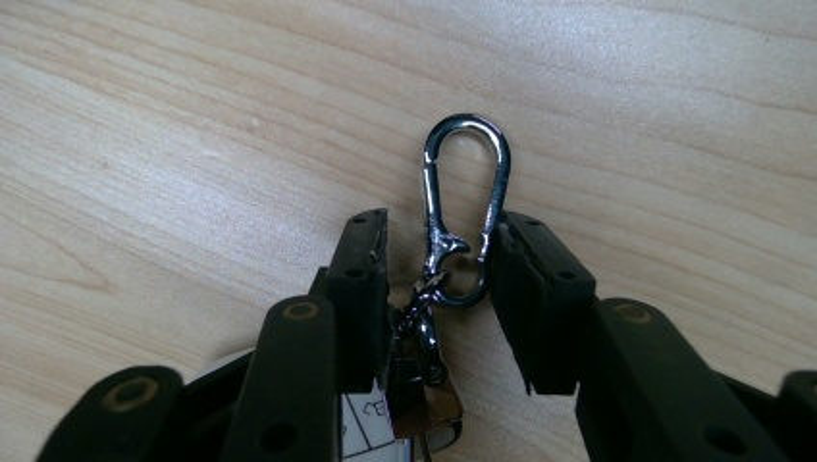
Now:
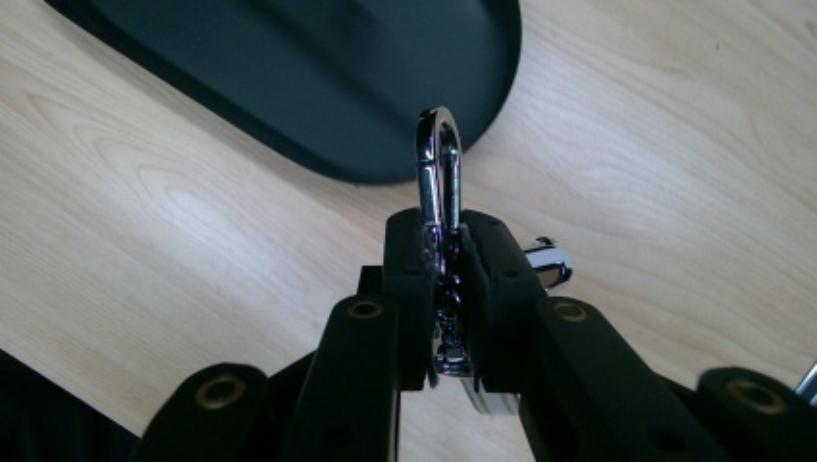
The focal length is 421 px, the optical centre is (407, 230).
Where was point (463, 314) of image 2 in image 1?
on the gripper
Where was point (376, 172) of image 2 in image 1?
out of view
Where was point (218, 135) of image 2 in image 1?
out of view
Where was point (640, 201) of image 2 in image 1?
out of view
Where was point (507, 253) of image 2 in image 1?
on the gripper
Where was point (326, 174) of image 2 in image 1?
out of view
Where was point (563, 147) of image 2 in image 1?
out of view
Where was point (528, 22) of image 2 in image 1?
out of view
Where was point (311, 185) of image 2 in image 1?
out of view
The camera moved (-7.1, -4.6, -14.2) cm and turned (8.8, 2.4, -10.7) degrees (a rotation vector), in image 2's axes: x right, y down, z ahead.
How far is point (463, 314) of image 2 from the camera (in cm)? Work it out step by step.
Same point in image 1: it moves with the camera, so can't triangulate
Estimated depth ≈ 9.4 cm
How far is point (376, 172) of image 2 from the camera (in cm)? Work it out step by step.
Same point in image 1: out of view, so can't triangulate
Estimated depth ≈ 24.3 cm
